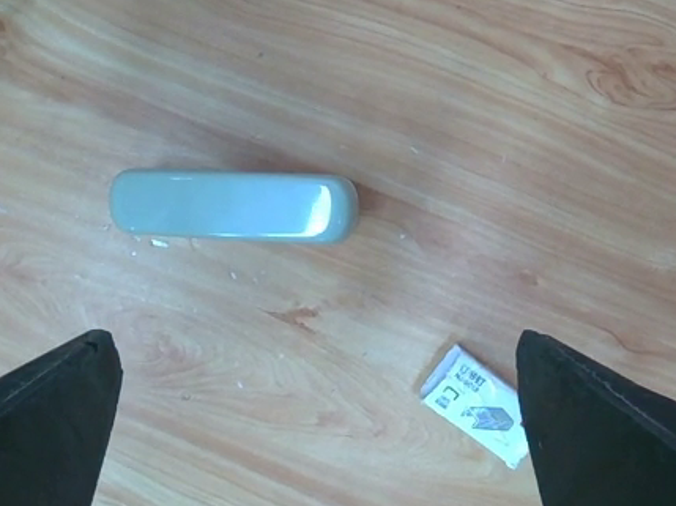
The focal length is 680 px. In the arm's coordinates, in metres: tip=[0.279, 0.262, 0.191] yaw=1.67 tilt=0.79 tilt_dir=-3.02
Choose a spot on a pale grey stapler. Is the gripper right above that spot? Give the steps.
Pale grey stapler: pixel (234, 205)
Spot straight below the gripper: (316, 271)
Offset right in the picture ≈ -0.032 m
Offset up in the picture ≈ 0.031 m
Picture right, in the arm's axes = (cos(yaw), sin(yaw)) = (cos(1.67), sin(1.67)) = (-0.099, 0.995)
Picture up, in the arm's axes = (-sin(yaw), cos(yaw)) = (-0.995, -0.099)
Move = offset right · picture right + offset up · picture up = -0.032 · (-0.099, 0.995) + 0.031 · (-0.995, -0.099) = (-0.028, -0.035) m
New position = tip + move = (0.279, 0.262) + (-0.028, -0.035) = (0.251, 0.227) m
Distance to move = √((-0.028)² + (-0.035)²) = 0.045 m
Lined up (within 0.02 m)? 0.045 ≥ 0.02, so no
